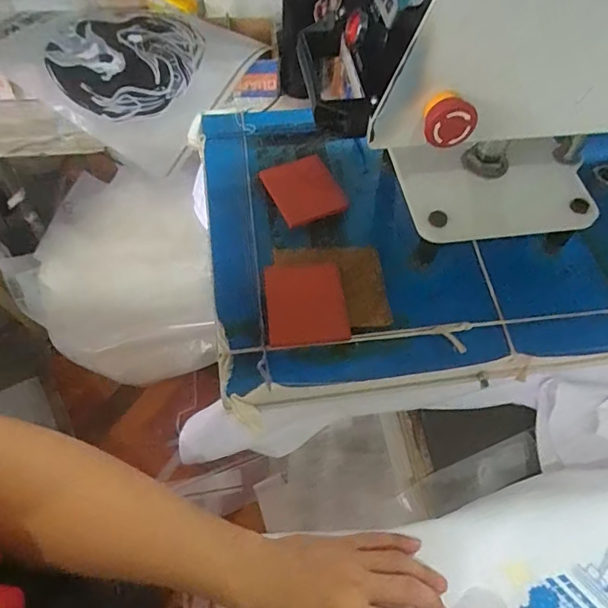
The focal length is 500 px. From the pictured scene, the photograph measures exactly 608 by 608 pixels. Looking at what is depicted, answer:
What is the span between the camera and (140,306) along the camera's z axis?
4.036 feet

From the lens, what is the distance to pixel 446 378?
0.50 metres

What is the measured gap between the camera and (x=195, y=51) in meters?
0.94

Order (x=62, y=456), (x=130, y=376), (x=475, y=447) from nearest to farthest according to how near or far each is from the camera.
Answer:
(x=62, y=456)
(x=475, y=447)
(x=130, y=376)

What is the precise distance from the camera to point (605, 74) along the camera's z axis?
14.67 inches

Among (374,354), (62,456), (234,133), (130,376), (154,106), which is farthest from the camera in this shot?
(130,376)

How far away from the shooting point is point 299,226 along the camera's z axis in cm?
56.4

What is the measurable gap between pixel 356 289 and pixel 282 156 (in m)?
0.23

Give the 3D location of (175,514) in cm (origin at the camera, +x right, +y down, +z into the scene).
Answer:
(-9.5, 15.5, 37.1)

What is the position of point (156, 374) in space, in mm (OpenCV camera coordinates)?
(-380, 181, 1301)

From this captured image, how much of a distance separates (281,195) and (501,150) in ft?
0.81

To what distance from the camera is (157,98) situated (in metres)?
0.93

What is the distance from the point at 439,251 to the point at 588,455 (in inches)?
11.28

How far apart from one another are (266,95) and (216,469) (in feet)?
3.14

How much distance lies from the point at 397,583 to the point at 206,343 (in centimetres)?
91.2

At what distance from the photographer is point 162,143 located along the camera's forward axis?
980 millimetres

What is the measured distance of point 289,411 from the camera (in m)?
0.55

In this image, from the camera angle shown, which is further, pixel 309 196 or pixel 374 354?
pixel 309 196

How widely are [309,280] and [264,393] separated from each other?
120 mm

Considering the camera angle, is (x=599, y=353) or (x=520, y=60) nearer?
(x=520, y=60)

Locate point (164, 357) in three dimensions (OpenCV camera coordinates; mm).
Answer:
(-346, 133, 1253)

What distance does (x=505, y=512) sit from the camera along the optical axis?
469 millimetres

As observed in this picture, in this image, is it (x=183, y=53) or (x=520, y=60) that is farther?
(x=183, y=53)
